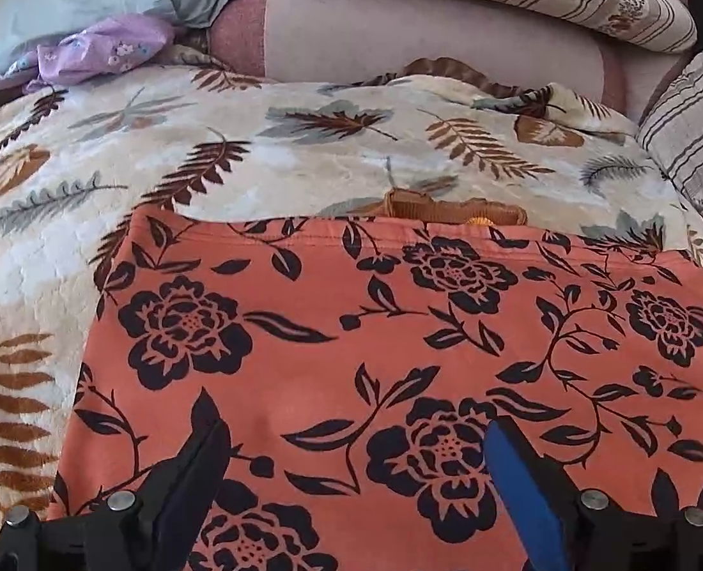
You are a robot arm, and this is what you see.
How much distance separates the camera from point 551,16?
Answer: Somewhere near 19.7 inches.
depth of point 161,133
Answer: 15.0 inches.
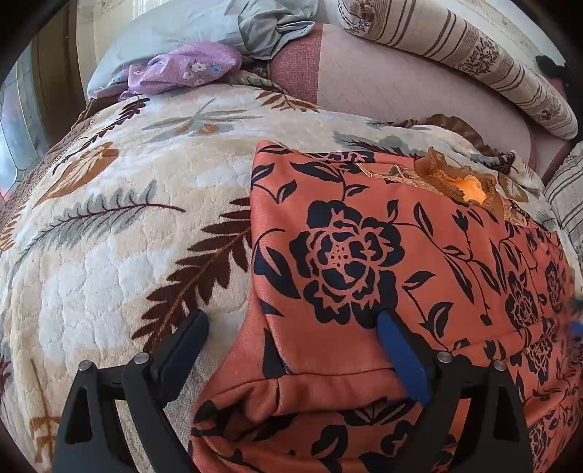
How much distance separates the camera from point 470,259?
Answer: Somewhere near 5.0 inches.
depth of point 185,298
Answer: 4.5 inches.
